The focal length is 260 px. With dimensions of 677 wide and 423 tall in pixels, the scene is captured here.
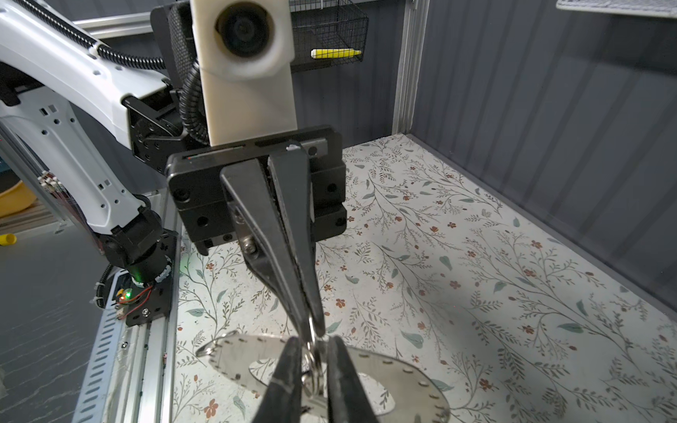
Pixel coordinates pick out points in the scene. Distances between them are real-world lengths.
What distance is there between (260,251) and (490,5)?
0.70 meters

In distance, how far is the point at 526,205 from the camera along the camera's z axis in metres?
0.63

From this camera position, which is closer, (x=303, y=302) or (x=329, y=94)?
(x=303, y=302)

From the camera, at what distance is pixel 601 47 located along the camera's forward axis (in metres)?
0.44

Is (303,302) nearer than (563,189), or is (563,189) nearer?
(303,302)

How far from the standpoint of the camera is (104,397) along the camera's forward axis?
1.145ft

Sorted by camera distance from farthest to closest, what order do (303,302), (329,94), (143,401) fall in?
(329,94) > (143,401) > (303,302)

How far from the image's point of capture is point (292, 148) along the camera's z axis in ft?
0.45

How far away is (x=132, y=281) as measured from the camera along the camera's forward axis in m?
0.47

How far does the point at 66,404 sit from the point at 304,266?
1.626 feet

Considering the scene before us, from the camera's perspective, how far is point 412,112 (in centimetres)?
88.7

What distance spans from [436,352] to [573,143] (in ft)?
1.43

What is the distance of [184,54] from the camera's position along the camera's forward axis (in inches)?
6.68

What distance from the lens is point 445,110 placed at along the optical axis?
0.76m

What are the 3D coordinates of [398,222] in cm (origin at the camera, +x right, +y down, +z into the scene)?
(12.7, 2.1, 59.1)

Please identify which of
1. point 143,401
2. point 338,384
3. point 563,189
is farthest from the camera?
point 563,189

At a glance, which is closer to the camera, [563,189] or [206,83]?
[206,83]

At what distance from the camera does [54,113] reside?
11.57 inches

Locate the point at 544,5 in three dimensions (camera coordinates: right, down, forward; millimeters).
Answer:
(361, -343, 486)

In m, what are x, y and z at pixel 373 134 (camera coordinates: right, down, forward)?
(0.115, -0.254, 0.914)

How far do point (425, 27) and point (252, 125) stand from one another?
0.79 m

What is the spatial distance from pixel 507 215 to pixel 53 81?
2.468ft

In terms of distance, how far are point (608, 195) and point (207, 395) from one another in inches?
27.85
